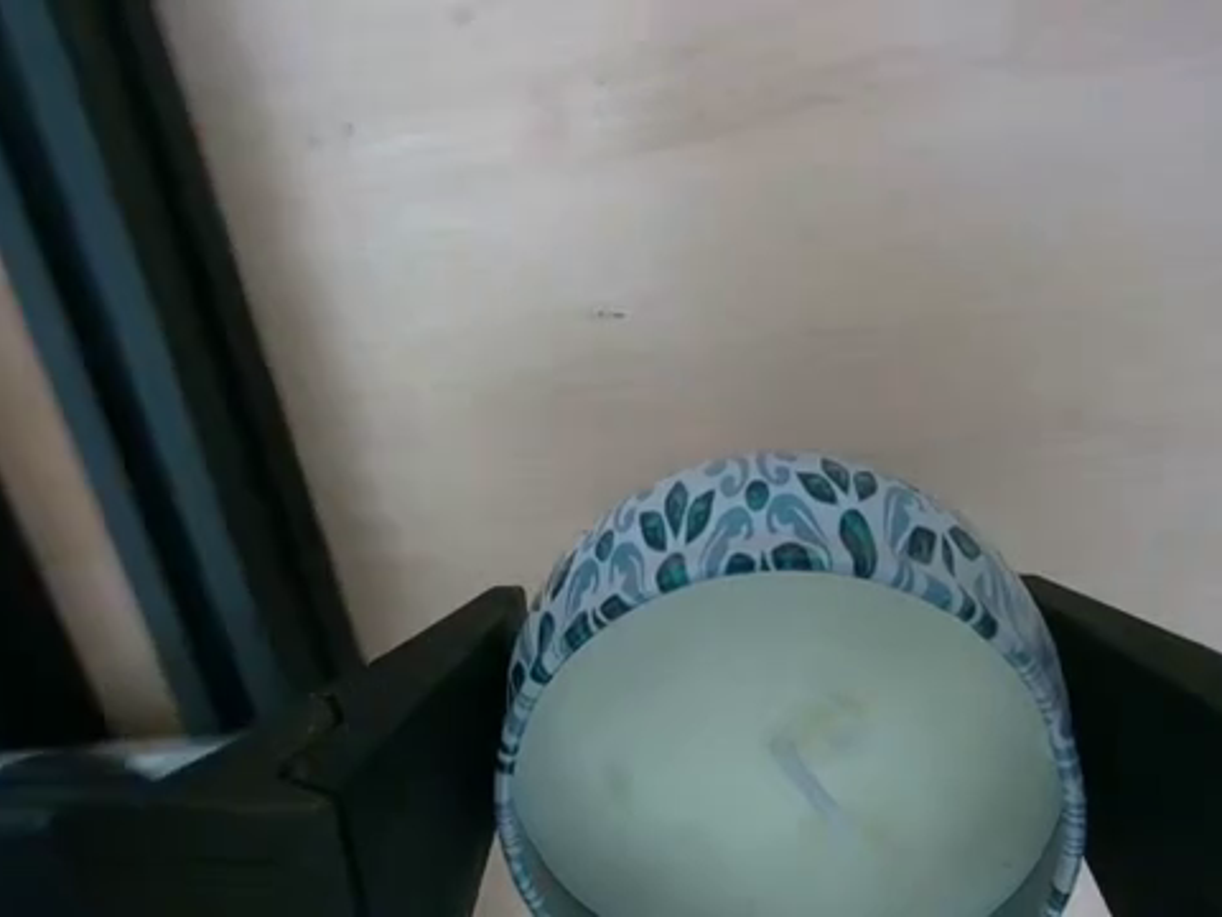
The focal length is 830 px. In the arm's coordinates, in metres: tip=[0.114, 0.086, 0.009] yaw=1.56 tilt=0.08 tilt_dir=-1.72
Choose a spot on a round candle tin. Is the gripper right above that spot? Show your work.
Round candle tin: at (782, 701)
Spot straight below the gripper: (757, 610)
Error right in the picture ≈ 0.002 m
Error up in the picture ≈ 0.007 m, after correcting for the viewing angle (in raw pixels, the point is below the landing spot)
Picture right, in the arm's axes = (cos(yaw), sin(yaw)) = (cos(1.56), sin(1.56)) = (0.011, 1.000)
Picture up, in the arm's axes = (-sin(yaw), cos(yaw)) = (-1.000, 0.011)
Move = error right × picture right + error up × picture up = 0.002 × (0.011, 1.000) + 0.007 × (-1.000, 0.011) = (-0.007, 0.002) m
Goal = tip + move = (0.114, 0.086) + (-0.007, 0.002) = (0.107, 0.088) m
Length of the move = √((-0.007)² + 0.002²) = 0.007 m
Lined up (within 0.02 m)? 0.007 < 0.02, so yes
